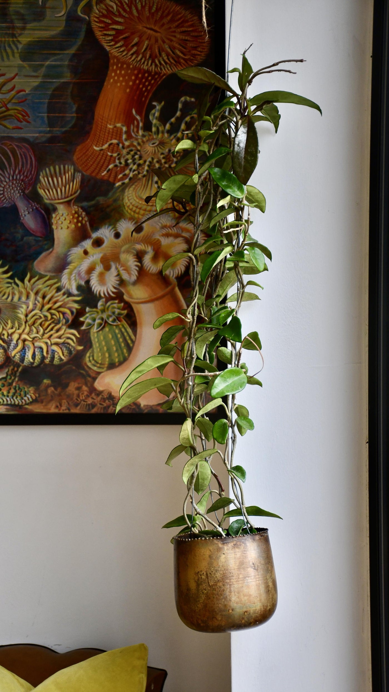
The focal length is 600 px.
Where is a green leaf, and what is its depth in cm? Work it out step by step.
Pixel: (282, 100)
Opposite edges: (251, 98), (319, 106)
Apparent size = √((319 - 251)² + (106 - 98)²) = 68 px
Physical size ≈ 12.1 cm
Depth = focal length · physical size / apparent size = 600 · 12.1 / 68 = 106.8 cm
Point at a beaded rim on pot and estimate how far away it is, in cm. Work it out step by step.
Pixel: (211, 538)
Opposite edges: (172, 539), (268, 532)
Apparent size = √((268 - 172)² + (539 - 532)²) = 96 px
Physical size ≈ 15.6 cm
Depth = focal length · physical size / apparent size = 600 · 15.6 / 96 = 97.5 cm
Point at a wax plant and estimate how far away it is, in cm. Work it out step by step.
Pixel: (214, 297)
Opposite edges: (200, 532), (245, 51)
Apparent size = √((245 - 200)² + (532 - 51)²) = 483 px
Physical size ≈ 84.5 cm
Depth = focal length · physical size / apparent size = 600 · 84.5 / 483 = 105.0 cm
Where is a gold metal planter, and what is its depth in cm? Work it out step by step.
Pixel: (225, 581)
Opposite edges: (175, 583), (275, 580)
Apparent size = √((275 - 175)² + (583 - 580)²) = 100 px
Physical size ≈ 15.3 cm
Depth = focal length · physical size / apparent size = 600 · 15.3 / 100 = 91.8 cm
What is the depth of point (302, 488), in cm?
114.0
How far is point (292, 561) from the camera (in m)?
1.125
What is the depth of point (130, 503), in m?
1.531
